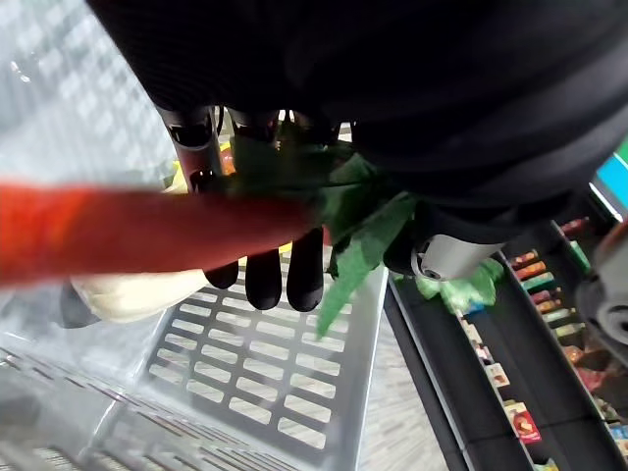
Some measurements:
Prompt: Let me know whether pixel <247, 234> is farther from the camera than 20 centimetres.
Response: No.

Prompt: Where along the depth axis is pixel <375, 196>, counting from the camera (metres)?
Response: Its depth is about 0.136 metres.

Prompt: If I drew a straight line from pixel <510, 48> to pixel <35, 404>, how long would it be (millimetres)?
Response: It's about 319 millimetres.

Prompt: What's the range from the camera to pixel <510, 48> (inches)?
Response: Depth: 2.0 inches.

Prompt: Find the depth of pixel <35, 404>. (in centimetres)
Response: Roughly 20.8 centimetres from the viewpoint.

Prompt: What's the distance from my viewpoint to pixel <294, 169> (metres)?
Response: About 0.128 metres.

